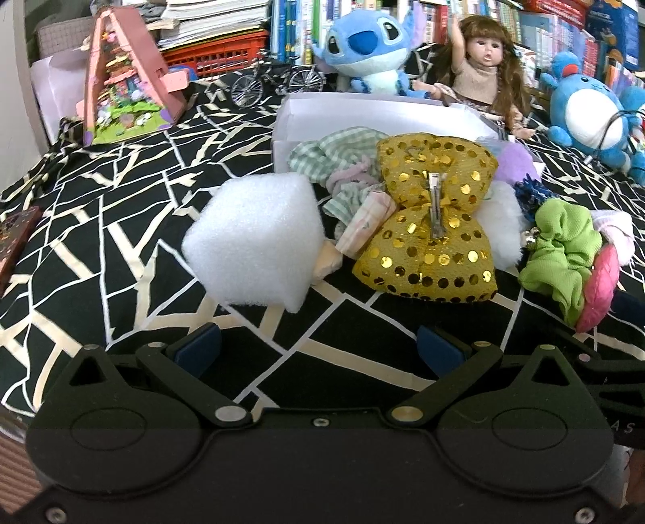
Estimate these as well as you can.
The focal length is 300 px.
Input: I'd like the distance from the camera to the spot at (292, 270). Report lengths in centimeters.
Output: 15.0 cm.
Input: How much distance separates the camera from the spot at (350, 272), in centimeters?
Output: 19.0 cm.
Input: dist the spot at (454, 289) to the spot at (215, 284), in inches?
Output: 5.1 in.
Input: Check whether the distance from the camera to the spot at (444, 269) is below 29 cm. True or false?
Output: True.
